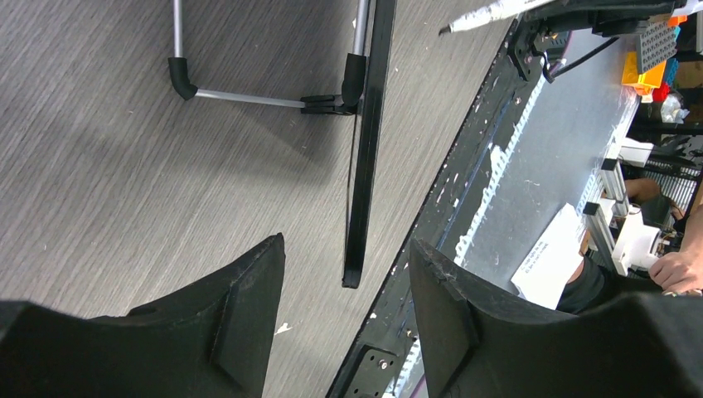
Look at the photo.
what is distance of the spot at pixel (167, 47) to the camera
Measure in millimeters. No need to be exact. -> about 224 mm
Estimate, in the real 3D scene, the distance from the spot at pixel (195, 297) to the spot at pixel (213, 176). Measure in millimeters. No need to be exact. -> about 193 mm
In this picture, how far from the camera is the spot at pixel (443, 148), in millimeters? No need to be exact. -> about 426 mm
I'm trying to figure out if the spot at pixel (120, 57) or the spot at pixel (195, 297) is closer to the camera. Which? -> the spot at pixel (195, 297)
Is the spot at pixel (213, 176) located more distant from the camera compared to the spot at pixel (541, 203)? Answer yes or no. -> no
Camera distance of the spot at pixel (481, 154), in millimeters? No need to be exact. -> about 478 mm
